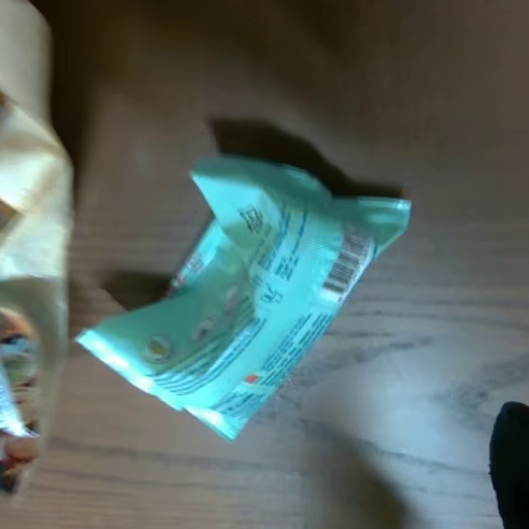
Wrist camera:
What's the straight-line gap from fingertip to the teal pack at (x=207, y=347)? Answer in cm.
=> about 8.3 centimeters
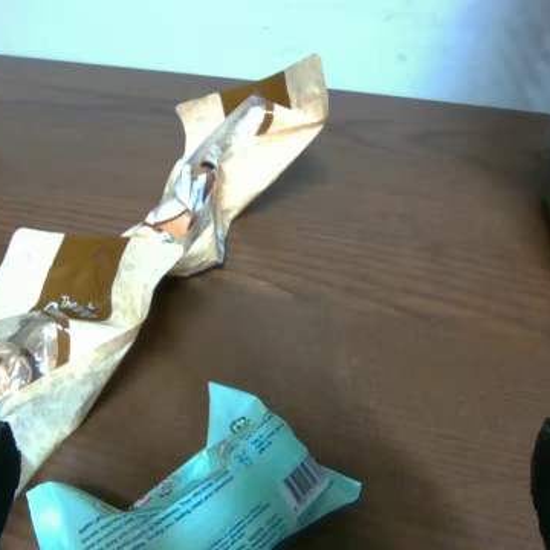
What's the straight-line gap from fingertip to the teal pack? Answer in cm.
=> about 10.5 centimeters
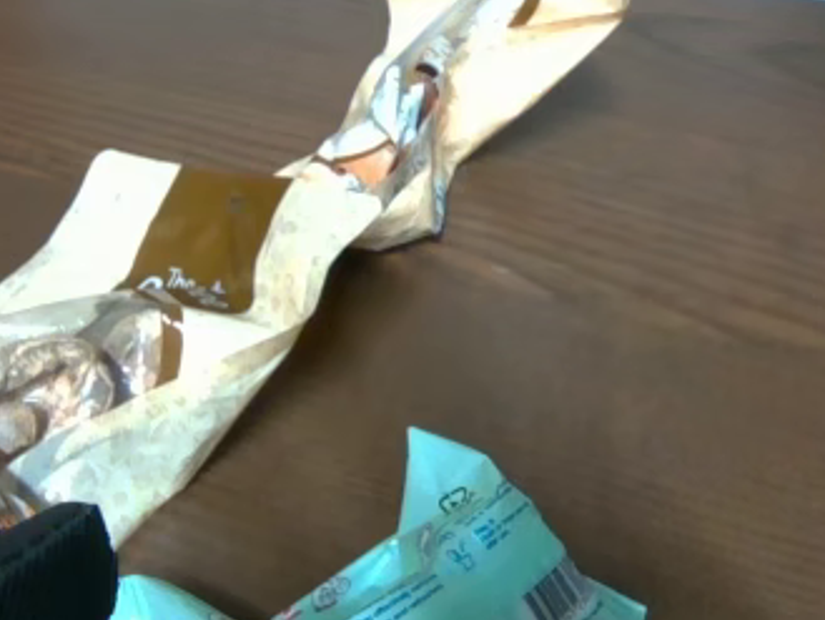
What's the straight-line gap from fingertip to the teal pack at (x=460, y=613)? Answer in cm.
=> about 10.4 centimeters
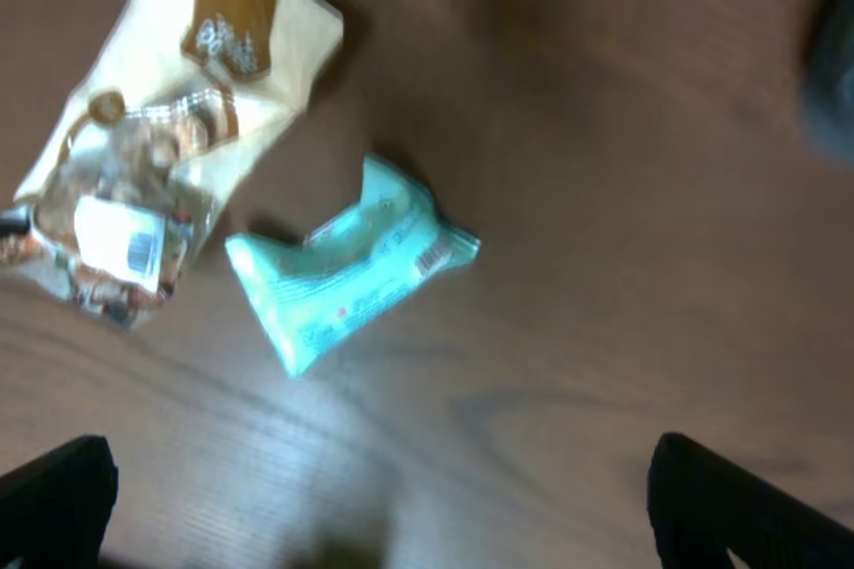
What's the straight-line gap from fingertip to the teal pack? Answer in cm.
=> about 17.2 centimeters
